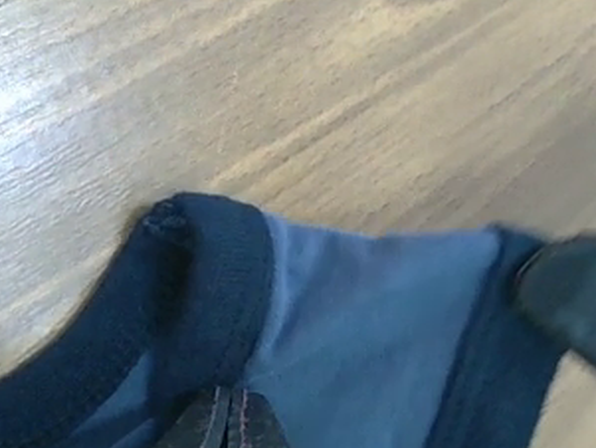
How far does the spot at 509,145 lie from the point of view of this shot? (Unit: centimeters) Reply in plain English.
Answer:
Roughly 21.1 cm.
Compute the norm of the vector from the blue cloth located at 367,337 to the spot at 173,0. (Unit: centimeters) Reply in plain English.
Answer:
The distance is about 7.6 cm.
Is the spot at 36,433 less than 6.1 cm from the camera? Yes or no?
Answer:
no
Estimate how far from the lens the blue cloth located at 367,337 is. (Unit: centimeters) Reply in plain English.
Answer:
Estimated at 16.0 cm.
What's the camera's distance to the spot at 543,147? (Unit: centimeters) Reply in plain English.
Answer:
That's 22.0 cm.
